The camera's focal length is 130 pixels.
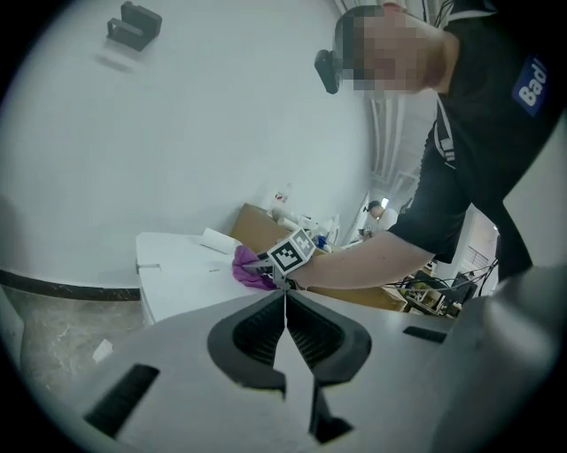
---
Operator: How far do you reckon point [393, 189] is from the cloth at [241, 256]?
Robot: The 3D distance between point [393, 189] and the cloth at [241, 256] comes to 418.7 cm.
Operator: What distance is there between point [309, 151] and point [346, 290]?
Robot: The vector from point [309, 151] to point [346, 290] has a length of 93.9 cm.
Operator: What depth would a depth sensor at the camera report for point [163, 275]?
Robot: The image puts point [163, 275] at a depth of 21.6 cm.
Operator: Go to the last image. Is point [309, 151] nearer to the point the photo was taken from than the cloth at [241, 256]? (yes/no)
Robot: No.
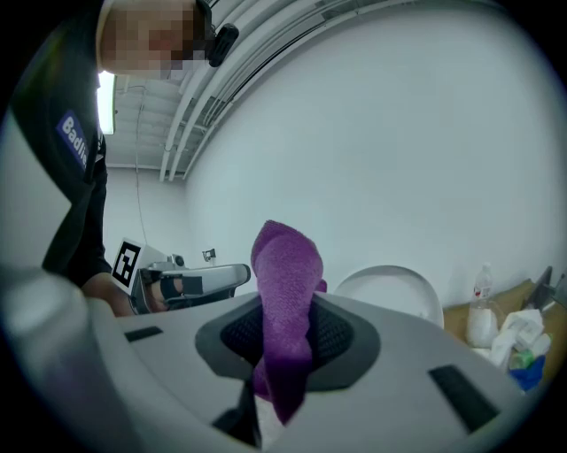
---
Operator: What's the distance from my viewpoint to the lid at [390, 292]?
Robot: The lid at [390, 292] is at a depth of 29.6 cm.
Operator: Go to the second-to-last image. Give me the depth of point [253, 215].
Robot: By my estimate, point [253, 215] is 63.8 cm from the camera.
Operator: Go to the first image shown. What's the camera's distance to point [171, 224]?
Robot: Point [171, 224] sits 46.6 cm from the camera.
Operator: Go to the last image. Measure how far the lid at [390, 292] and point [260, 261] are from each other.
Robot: The segment joining the lid at [390, 292] and point [260, 261] has a length of 39.7 cm.
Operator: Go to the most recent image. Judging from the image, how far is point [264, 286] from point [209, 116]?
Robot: The direct distance between point [264, 286] and point [209, 116] works out to 185.1 cm.
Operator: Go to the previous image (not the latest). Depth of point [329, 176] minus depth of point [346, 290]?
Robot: Seen from the camera, point [329, 176] lies further off than point [346, 290] by about 97.2 cm.
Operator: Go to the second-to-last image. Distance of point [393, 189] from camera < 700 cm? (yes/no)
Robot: Yes.
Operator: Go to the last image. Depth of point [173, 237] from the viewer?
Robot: By my estimate, point [173, 237] is 183.0 cm from the camera.
